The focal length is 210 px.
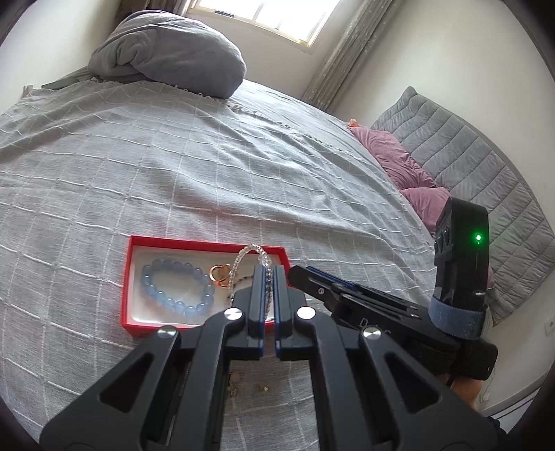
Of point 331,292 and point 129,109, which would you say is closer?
point 331,292

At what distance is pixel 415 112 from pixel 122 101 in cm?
182.9

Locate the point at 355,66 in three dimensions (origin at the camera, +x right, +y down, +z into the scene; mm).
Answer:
(1019, -1797, 1901)

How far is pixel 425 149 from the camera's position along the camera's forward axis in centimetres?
111.2

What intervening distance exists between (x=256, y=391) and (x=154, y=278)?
0.16 m

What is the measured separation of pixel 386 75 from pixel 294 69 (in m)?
1.02

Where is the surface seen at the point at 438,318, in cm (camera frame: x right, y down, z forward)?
(9.7, 5.7, 8.3)

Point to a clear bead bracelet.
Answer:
(250,250)

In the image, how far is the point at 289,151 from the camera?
1.986 ft

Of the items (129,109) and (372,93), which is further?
(372,93)

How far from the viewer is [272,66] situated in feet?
6.20

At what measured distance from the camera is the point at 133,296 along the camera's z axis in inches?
6.19

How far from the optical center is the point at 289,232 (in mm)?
365

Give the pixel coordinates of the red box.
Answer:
[208, 246]

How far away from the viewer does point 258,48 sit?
1.70 m

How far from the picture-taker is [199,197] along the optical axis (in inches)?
12.47

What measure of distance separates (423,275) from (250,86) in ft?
4.04

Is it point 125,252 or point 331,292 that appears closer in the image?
point 331,292

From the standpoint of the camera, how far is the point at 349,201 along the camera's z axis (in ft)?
1.83
